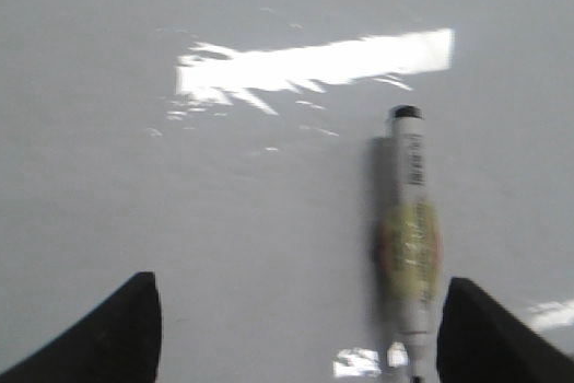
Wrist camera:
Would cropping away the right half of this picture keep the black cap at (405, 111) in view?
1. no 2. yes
1

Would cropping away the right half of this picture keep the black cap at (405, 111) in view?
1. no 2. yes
1

